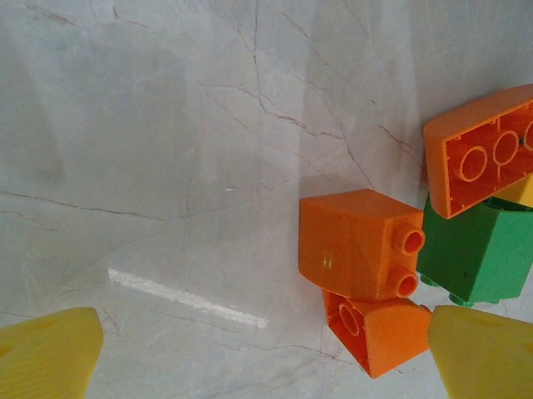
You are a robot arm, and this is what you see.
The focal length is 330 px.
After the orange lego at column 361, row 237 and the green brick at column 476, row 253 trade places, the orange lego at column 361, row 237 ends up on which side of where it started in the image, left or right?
right
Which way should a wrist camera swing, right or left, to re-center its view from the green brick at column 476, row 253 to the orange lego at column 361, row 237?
left
